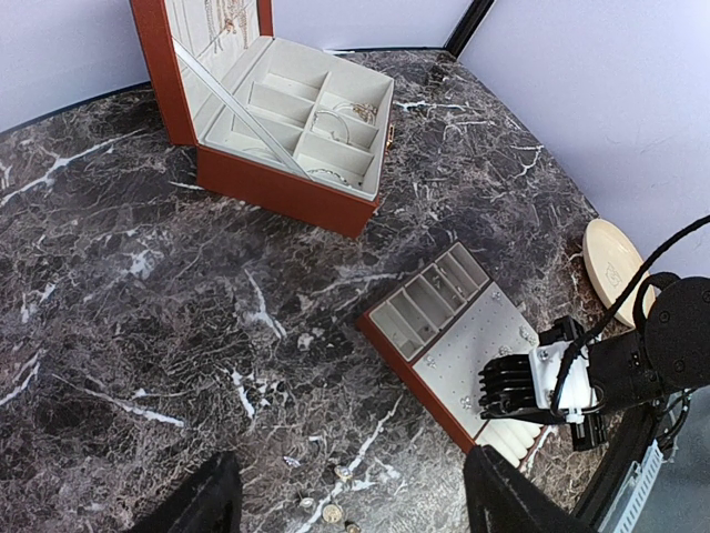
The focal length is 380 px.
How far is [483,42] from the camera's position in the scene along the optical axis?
721mm

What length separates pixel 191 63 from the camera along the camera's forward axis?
236 mm

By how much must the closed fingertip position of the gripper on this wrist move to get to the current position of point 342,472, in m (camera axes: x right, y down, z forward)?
(-0.005, 0.109, 0.182)

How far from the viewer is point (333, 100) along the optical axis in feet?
1.58

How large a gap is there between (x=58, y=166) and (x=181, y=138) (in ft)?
0.52

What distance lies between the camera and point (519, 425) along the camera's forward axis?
323 mm

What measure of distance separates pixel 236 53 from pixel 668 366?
1.522 ft

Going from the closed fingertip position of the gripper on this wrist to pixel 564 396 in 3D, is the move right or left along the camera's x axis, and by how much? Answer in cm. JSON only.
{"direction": "right", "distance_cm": 12.4}

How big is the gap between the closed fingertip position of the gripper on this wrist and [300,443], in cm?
20.7

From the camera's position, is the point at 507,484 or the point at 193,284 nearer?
the point at 507,484

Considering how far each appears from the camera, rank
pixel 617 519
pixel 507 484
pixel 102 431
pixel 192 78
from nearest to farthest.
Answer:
pixel 507 484, pixel 102 431, pixel 192 78, pixel 617 519

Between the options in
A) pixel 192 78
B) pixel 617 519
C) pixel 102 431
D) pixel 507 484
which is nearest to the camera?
pixel 507 484

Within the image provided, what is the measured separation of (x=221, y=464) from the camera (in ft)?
0.27

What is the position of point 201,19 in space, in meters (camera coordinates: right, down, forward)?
(-0.131, -0.226, 0.279)

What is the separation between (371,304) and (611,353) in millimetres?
217

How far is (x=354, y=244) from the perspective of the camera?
0.39 meters

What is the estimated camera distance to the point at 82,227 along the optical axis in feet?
0.97

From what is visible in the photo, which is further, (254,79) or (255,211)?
(254,79)

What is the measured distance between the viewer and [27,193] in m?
0.29

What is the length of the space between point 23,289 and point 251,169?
0.777 feet

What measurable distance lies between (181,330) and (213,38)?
0.904ft

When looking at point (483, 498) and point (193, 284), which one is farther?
point (193, 284)

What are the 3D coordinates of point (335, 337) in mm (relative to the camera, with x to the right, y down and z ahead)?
(-9, 61, 332)

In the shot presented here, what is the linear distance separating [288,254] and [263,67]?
0.833 feet

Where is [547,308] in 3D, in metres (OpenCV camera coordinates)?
(0.257, 0.051, 0.439)

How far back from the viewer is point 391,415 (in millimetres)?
312

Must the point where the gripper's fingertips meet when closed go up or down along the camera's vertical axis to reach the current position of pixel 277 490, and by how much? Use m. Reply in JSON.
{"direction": "down", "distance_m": 0.115}
